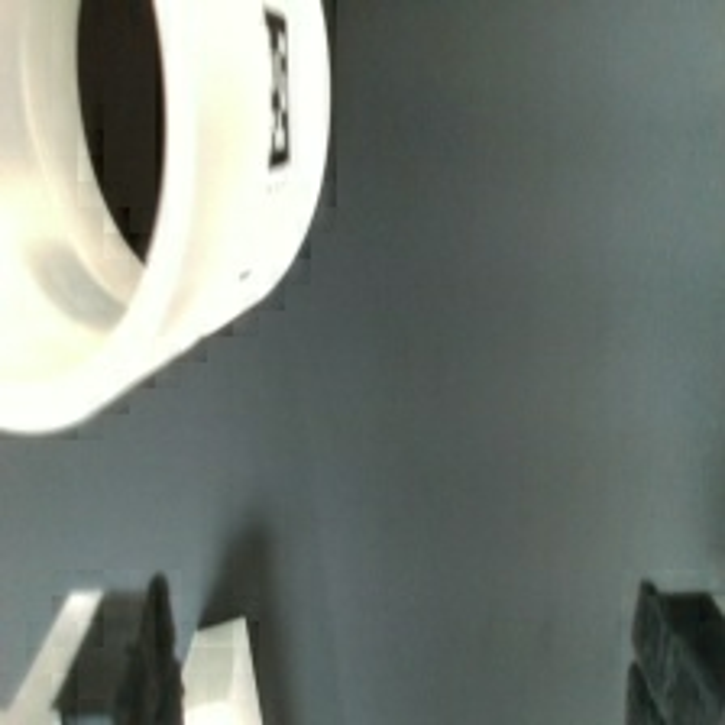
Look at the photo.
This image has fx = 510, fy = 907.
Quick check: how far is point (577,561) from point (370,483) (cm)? Somewhere around 8.5 centimeters.
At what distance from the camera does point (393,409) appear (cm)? 19.4 centimeters from the camera.
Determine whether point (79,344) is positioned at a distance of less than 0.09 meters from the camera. no
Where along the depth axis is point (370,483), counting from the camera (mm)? 199 millimeters or so.
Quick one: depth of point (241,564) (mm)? I'd say 204 millimeters.
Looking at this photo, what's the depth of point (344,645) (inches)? Close to 8.3 inches.
